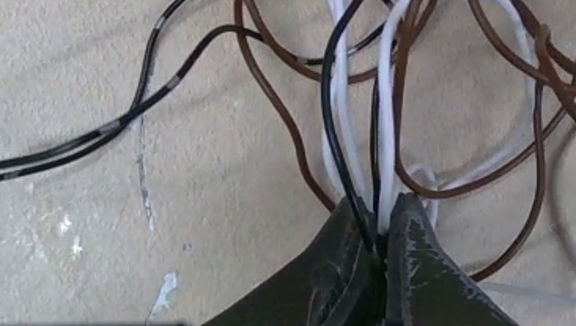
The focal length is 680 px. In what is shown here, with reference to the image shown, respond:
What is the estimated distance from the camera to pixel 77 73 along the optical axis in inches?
6.02

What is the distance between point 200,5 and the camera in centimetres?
15.3

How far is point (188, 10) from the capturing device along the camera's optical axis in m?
0.153

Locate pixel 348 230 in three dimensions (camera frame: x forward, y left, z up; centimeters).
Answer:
(11.8, -1.1, -1.1)

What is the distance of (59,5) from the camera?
152 mm

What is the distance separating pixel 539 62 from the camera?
0.151 meters

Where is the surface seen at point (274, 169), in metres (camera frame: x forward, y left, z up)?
(0.156, 0.002, -0.001)

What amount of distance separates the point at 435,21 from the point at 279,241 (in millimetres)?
62

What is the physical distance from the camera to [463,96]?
15.6 centimetres

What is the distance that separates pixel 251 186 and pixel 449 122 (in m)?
0.048

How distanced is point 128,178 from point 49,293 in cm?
2.8

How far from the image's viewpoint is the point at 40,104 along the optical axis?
15.3 centimetres

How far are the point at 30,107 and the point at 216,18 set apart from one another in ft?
0.139

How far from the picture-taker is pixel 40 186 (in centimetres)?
15.4

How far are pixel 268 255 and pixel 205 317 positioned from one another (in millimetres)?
18

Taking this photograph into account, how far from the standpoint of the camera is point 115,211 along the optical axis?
0.508ft

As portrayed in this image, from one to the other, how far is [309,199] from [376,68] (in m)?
0.033

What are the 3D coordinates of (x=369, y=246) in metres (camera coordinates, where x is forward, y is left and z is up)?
(0.110, -0.013, -0.013)
